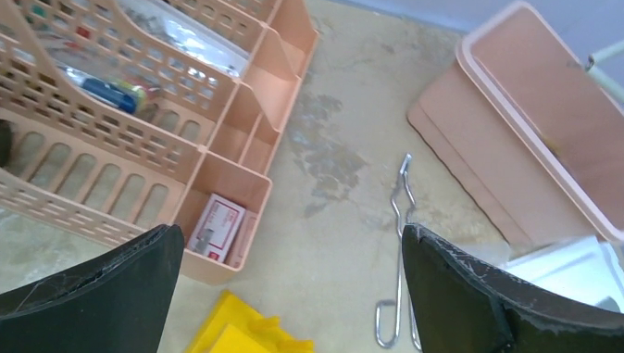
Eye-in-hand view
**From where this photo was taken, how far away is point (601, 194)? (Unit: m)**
Around 0.537m

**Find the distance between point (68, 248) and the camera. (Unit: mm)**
Around 339mm

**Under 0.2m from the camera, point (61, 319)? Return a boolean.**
True

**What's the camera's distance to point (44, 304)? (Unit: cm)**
Around 7.5cm

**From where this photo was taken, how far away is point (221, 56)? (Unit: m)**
Around 0.417m

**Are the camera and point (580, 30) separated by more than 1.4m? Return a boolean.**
False

